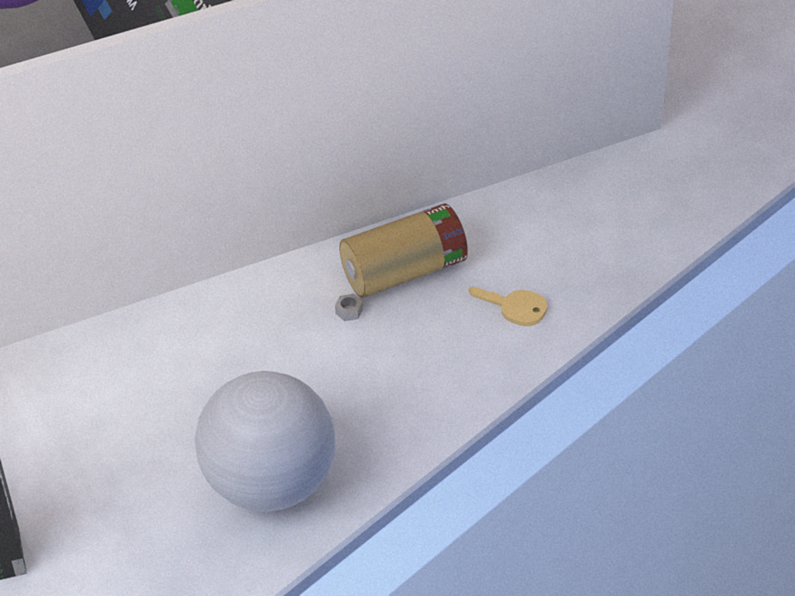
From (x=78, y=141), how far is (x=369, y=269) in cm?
16.7

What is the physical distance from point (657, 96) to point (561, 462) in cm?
49.1

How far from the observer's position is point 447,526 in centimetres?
62.6

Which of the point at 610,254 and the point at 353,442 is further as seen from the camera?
the point at 610,254

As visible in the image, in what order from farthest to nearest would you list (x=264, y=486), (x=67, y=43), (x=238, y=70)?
(x=67, y=43) > (x=238, y=70) > (x=264, y=486)

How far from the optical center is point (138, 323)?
102.2cm

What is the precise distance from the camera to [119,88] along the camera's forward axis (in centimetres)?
93.3

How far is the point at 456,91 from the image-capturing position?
103.2 centimetres

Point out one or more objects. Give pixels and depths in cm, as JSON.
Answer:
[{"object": "ball", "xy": [265, 441], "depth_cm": 88.6}, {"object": "key", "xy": [515, 305], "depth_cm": 102.1}]

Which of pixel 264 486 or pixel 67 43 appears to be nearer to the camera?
pixel 264 486

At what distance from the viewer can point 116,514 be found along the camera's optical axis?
93.3 cm

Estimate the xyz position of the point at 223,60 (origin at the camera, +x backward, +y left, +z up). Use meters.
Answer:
(-0.950, 0.085, 0.117)

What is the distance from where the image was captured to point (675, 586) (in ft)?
2.607

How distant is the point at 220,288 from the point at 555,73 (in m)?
0.217

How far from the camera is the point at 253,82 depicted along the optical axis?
96.7 cm

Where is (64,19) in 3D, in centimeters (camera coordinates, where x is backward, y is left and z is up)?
(-120.5, 20.7, 17.4)

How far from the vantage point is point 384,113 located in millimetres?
1020

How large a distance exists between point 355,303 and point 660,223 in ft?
0.584
